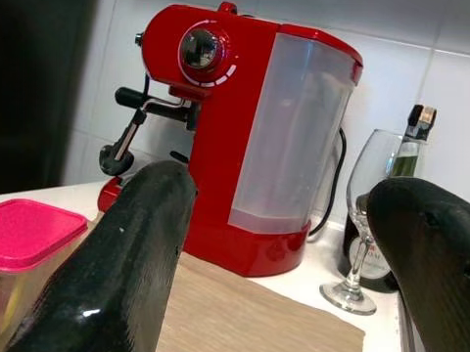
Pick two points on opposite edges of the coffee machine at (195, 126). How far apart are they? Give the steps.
Real size ≈ 35.8 cm
Opposite edges: (117, 102), (339, 171)
Apparent size = √((339 − 117)² + (171 − 102)²) = 232 px
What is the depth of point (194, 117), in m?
0.539
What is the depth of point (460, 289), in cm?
6.4
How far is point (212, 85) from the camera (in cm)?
44.8
